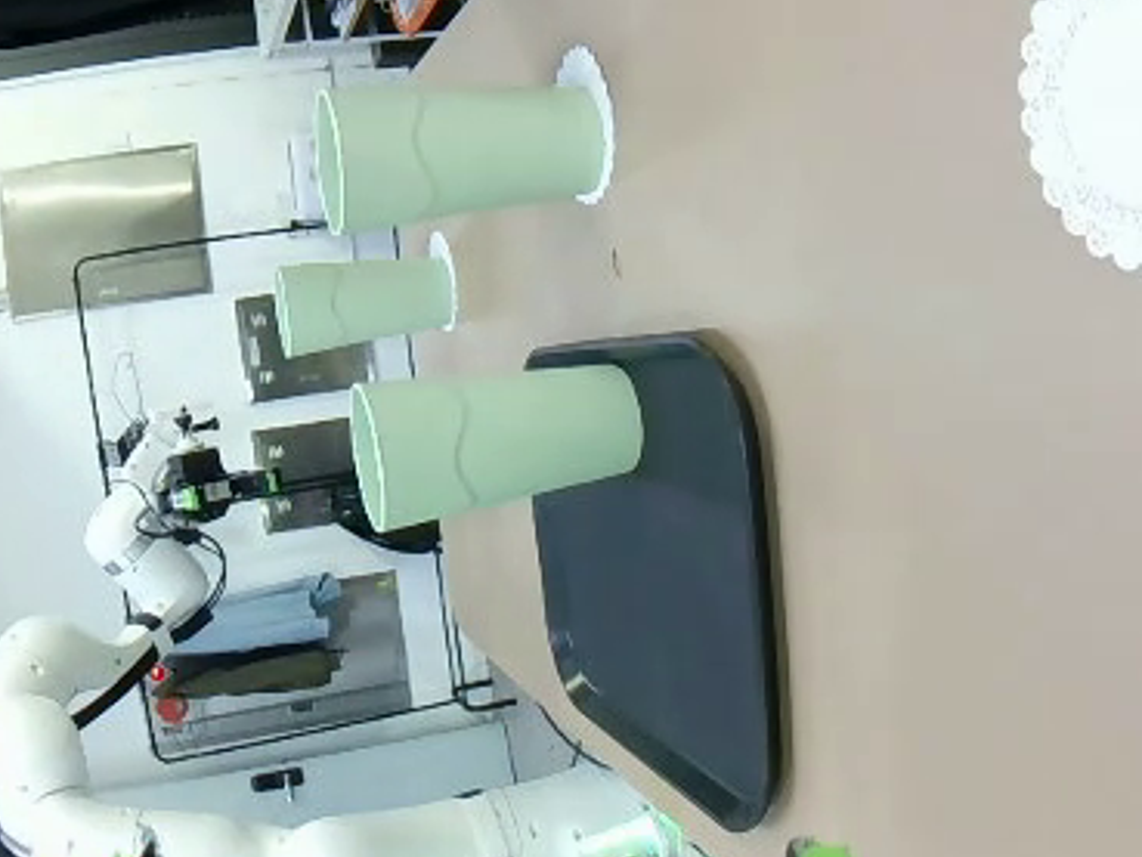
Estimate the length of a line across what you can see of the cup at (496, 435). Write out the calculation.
Real size ≈ 7.0 cm
Edge pixels: (486, 378), (509, 500)
Apparent size = sqrt((509 - 486)^2 + (500 - 378)^2) = 124 px
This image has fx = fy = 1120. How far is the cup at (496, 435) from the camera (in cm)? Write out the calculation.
Distance = focal length * real size / apparent size = 1120 * 7.0 / 124 = 63.2 cm
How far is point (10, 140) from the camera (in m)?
3.911
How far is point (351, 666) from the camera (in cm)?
456.3
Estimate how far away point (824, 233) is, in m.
0.430
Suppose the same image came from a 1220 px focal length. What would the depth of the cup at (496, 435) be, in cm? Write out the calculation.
Distance = focal length * real size / apparent size = 1220 * 7.0 / 124 = 68.9 cm
